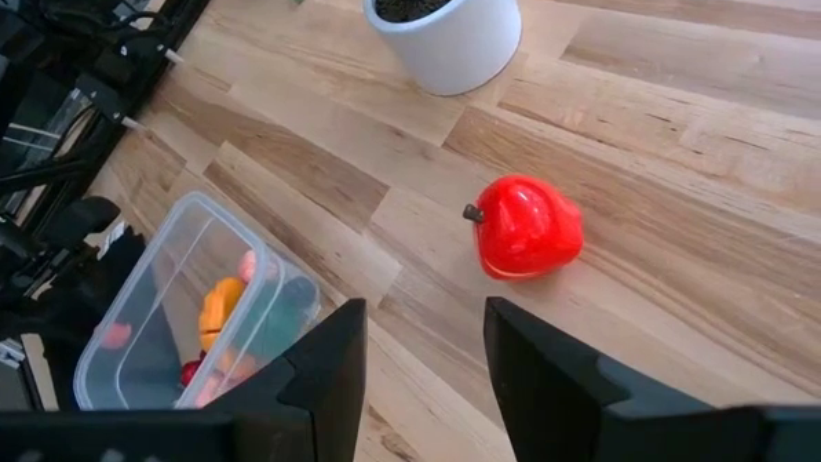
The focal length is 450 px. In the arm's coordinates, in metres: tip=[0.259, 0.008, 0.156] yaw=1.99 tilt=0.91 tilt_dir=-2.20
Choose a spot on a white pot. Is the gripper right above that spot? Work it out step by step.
White pot: pixel (455, 46)
Spot straight below the gripper: (574, 377)
Offset right in the image ≈ -0.035 m
Offset up in the image ≈ 0.209 m
Image right, in the arm's axes = (cos(yaw), sin(yaw)) = (cos(1.99), sin(1.99)) = (-0.407, 0.913)
Image up, in the arm's axes = (-sin(yaw), cos(yaw)) = (-0.913, -0.407)
Move = offset right × image right + offset up × image up = -0.035 × (-0.407, 0.913) + 0.209 × (-0.913, -0.407) = (-0.177, -0.117) m
Target = tip + move = (0.259, 0.008) + (-0.177, -0.117) = (0.082, -0.109) m
Distance to move = √((-0.177)² + (-0.117)²) = 0.212 m
Lined up (within 0.02 m)? 0.212 ≥ 0.02, so no
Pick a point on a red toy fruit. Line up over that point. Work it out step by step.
Red toy fruit: pixel (525, 217)
Spot straight below the gripper: (574, 377)
Offset right in the image ≈ -0.003 m
Offset up in the image ≈ 0.076 m
Image right, in the arm's axes = (cos(yaw), sin(yaw)) = (cos(1.99), sin(1.99)) = (-0.407, 0.913)
Image up, in the arm's axes = (-sin(yaw), cos(yaw)) = (-0.913, -0.407)
Move = offset right × image right + offset up × image up = -0.003 × (-0.407, 0.913) + 0.076 × (-0.913, -0.407) = (-0.068, -0.034) m
Target = tip + move = (0.259, 0.008) + (-0.068, -0.034) = (0.191, -0.026) m
Distance to move = √((-0.068)² + (-0.034)²) = 0.076 m
Already lined up (within 0.02 m)? 0.076 ≥ 0.02, so no
